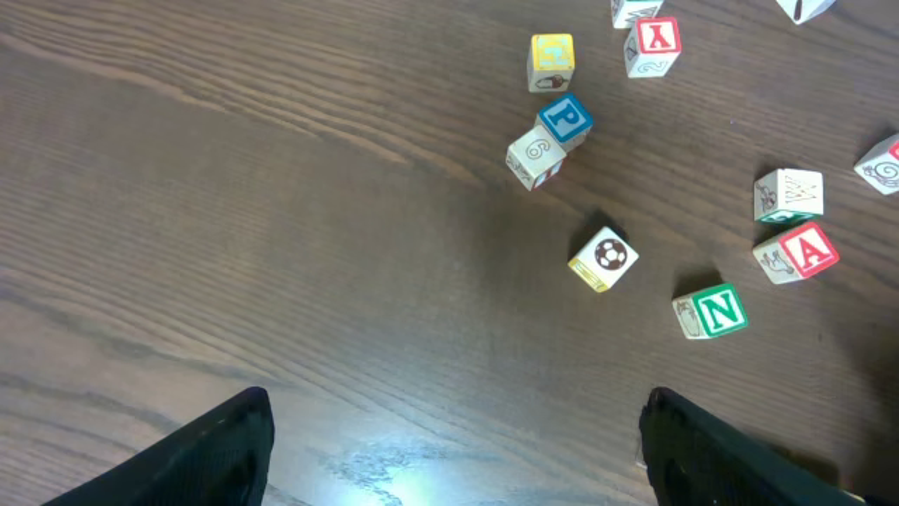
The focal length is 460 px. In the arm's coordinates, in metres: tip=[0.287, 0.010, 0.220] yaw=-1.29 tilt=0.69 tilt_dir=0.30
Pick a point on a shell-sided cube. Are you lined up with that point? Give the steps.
Shell-sided cube: pixel (788, 194)
Spot straight below the gripper: (455, 377)
Error right in the picture ≈ 0.224 m
Error up in the picture ≈ 0.122 m
Picture right, in the arm's axes = (cos(yaw), sin(yaw)) = (cos(-1.29), sin(-1.29)) = (0.277, -0.961)
Picture up, in the arm's axes = (-sin(yaw), cos(yaw)) = (0.961, 0.277)
Move = error right × picture right + error up × picture up = 0.224 × (0.277, -0.961) + 0.122 × (0.961, 0.277) = (0.179, -0.181) m
Goal = tip + move = (0.287, 0.010) + (0.179, -0.181) = (0.466, -0.171) m
Length of the move = √(0.179² + (-0.181)²) = 0.255 m
Lined up (within 0.02 m)? 0.255 ≥ 0.02, so no
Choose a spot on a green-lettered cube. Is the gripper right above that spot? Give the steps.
Green-lettered cube: pixel (710, 311)
Spot straight below the gripper: (455, 377)
Error right in the picture ≈ 0.163 m
Error up in the picture ≈ 0.043 m
Picture right, in the arm's axes = (cos(yaw), sin(yaw)) = (cos(-1.29), sin(-1.29)) = (0.277, -0.961)
Picture up, in the arm's axes = (-sin(yaw), cos(yaw)) = (0.961, 0.277)
Move = error right × picture right + error up × picture up = 0.163 × (0.277, -0.961) + 0.043 × (0.961, 0.277) = (0.086, -0.145) m
Goal = tip + move = (0.287, 0.010) + (0.086, -0.145) = (0.373, -0.135) m
Length of the move = √(0.086² + (-0.145)²) = 0.169 m
Lined up (within 0.02 m)? 0.169 ≥ 0.02, so no
